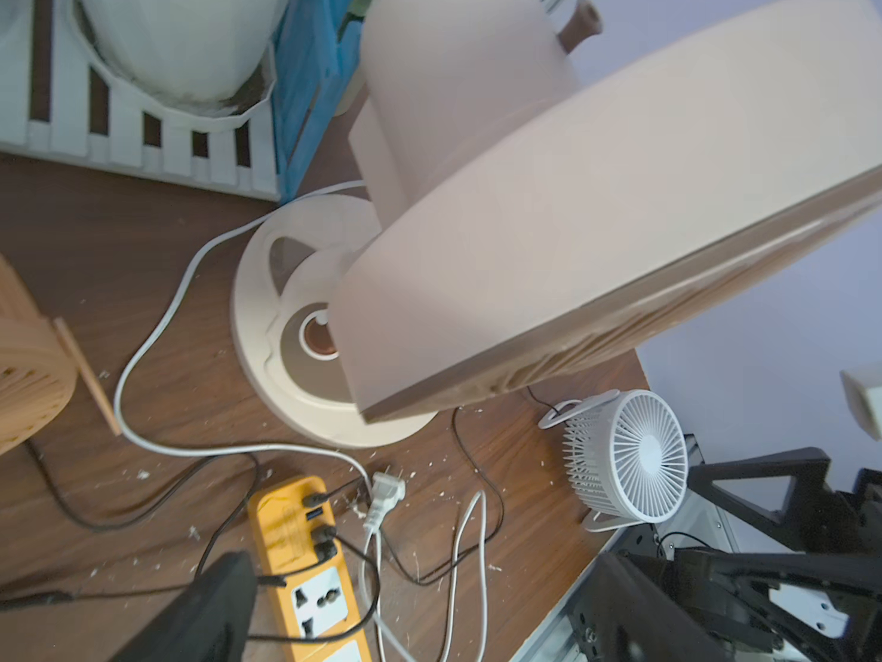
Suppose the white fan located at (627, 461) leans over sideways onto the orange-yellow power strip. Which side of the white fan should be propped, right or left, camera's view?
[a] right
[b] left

b

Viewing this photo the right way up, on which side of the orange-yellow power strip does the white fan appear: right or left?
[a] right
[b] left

a

